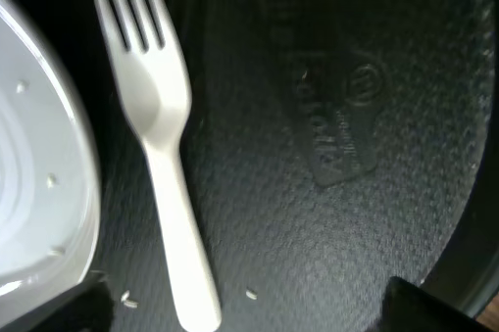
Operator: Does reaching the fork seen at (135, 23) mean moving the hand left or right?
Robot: left
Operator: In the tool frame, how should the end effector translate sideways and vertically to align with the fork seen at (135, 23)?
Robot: left 3.9 centimeters; up 7.4 centimeters
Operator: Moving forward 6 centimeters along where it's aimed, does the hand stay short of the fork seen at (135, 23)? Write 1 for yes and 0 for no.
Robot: 0
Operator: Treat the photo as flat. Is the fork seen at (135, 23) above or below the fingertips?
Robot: above
